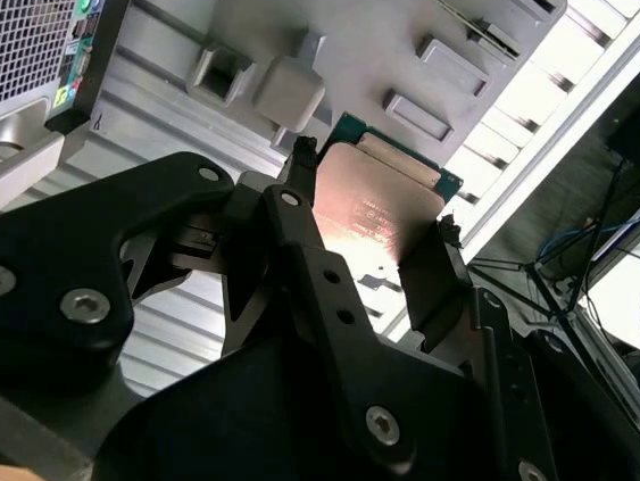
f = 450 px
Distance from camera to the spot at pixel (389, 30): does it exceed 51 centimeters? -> No
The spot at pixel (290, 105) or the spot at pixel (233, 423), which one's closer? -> The spot at pixel (233, 423)
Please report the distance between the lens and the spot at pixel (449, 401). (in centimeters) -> 8.1 centimeters
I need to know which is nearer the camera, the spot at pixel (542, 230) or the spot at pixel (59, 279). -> The spot at pixel (59, 279)
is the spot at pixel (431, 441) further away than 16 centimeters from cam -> No
